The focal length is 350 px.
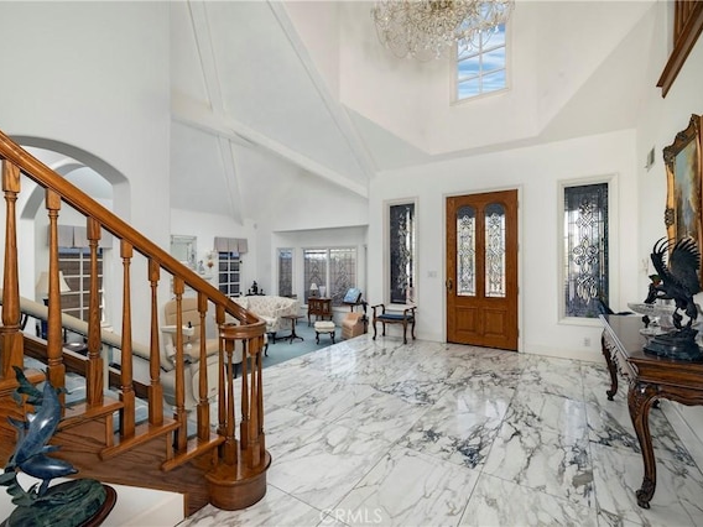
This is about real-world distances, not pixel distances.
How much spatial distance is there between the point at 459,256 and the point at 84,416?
4945 millimetres

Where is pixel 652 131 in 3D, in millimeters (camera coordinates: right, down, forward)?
(2971, -1300, 3428)

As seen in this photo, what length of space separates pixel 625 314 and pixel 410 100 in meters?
3.88

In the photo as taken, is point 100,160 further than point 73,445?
Yes

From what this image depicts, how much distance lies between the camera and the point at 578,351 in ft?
14.8

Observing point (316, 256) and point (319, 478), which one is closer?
point (319, 478)

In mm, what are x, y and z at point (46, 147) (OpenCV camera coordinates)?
(-2439, -925, 2758)

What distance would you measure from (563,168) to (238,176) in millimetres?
5643

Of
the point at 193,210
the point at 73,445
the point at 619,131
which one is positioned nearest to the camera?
the point at 73,445

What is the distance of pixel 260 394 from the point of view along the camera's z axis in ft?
6.31

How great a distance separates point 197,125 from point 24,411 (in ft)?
13.8

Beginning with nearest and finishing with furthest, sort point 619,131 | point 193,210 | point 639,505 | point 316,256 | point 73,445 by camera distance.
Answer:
point 73,445
point 639,505
point 619,131
point 193,210
point 316,256

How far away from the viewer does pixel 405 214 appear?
19.5ft

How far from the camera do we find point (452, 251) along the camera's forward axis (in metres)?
5.42

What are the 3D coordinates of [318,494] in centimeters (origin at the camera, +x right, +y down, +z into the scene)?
(-19, 130, 195)

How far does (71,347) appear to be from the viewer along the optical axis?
3.90 meters

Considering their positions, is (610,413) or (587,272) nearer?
(610,413)

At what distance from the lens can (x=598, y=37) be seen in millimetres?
3633

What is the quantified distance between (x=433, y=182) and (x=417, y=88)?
4.65ft

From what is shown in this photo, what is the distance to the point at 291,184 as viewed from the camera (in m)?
8.05

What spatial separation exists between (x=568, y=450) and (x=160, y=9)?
497cm

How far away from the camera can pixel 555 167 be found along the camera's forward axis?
15.4ft

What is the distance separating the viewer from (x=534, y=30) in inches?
180
